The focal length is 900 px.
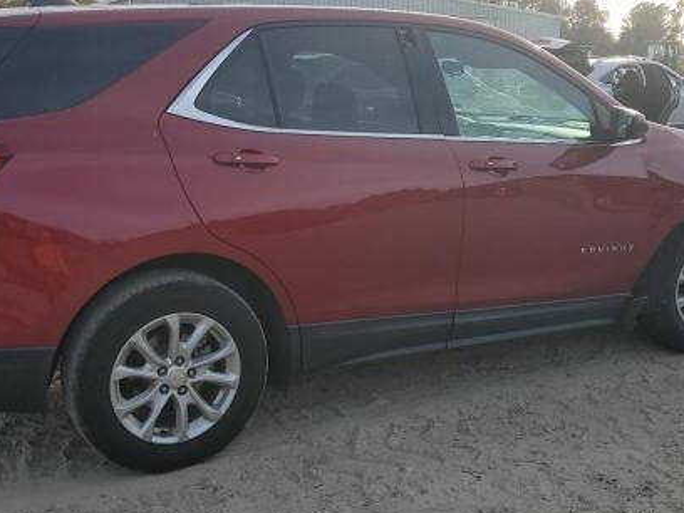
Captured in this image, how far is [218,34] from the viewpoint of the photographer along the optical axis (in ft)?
11.3

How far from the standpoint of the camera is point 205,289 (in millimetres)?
3270

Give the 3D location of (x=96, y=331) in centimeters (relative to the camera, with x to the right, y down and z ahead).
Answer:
(-86, 26, 308)

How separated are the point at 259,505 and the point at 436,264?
1.30 m

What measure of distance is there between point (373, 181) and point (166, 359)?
1088 mm

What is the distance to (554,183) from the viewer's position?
4.16m

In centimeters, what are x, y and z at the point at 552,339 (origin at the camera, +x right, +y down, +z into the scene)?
(117, 46, 509)

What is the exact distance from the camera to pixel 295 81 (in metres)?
3.58

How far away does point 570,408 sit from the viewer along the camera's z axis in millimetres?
4112

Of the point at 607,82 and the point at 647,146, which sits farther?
the point at 607,82

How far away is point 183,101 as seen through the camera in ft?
10.8

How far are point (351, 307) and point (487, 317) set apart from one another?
74 centimetres

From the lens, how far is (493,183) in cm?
396

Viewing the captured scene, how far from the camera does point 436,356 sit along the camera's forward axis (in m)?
4.80

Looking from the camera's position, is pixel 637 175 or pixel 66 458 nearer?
pixel 66 458

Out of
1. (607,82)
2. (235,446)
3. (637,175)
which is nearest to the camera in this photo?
(235,446)

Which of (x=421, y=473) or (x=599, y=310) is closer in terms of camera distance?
(x=421, y=473)

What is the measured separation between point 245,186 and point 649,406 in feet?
7.01

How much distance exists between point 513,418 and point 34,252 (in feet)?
7.18

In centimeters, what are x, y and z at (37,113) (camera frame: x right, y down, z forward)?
(-105, -50, 306)

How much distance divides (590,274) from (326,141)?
1.59 meters

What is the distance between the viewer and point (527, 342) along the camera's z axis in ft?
16.6

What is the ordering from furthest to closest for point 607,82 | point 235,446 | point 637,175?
1. point 607,82
2. point 637,175
3. point 235,446
